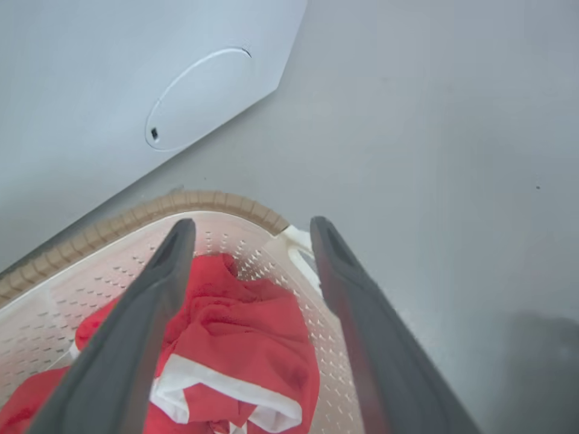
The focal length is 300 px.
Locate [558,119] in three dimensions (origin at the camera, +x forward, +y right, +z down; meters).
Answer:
(0.461, 0.400, -0.146)

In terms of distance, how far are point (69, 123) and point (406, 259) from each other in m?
0.344

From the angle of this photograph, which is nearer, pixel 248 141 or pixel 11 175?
pixel 11 175

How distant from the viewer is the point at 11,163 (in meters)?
0.152

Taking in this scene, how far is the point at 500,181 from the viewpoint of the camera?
41.0 cm

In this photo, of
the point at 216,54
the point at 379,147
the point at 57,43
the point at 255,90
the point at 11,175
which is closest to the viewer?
the point at 57,43

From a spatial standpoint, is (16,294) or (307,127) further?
(307,127)

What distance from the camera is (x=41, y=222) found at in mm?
223

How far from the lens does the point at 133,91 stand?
175mm

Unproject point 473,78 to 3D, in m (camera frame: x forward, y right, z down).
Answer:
(0.442, 0.265, -0.200)

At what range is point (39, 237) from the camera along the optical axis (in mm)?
239

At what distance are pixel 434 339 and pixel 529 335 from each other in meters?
0.130

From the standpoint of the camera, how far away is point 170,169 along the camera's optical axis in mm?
315

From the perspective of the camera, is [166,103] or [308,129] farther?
[308,129]

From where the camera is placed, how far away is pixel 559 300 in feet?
1.292

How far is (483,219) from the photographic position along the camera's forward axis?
1.282 feet

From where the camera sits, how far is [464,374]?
1.132 ft

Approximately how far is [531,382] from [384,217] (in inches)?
10.12

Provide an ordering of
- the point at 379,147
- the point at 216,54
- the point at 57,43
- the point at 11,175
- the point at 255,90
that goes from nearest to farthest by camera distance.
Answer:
1. the point at 57,43
2. the point at 11,175
3. the point at 216,54
4. the point at 255,90
5. the point at 379,147

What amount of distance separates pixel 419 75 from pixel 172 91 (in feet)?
1.185

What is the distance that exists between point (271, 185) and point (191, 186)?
8.9cm

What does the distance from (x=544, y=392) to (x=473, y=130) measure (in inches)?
13.09

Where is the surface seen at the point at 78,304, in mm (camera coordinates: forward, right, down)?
(193, -147, 61)
